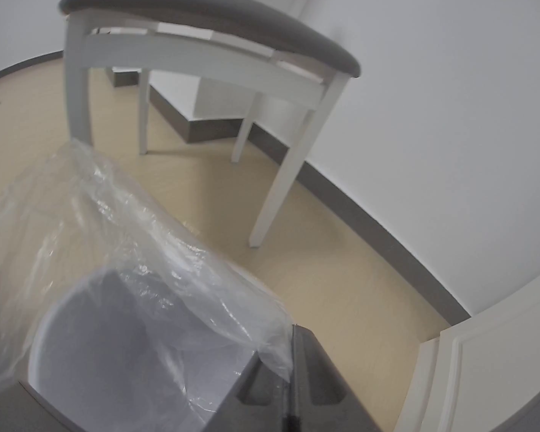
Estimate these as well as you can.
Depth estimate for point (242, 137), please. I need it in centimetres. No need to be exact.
66 cm
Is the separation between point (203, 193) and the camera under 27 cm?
No
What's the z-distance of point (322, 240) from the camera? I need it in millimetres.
609 mm
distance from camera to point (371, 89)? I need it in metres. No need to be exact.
0.49 m
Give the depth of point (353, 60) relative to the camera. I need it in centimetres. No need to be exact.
20 cm
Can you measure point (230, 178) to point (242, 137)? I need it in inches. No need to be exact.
6 in
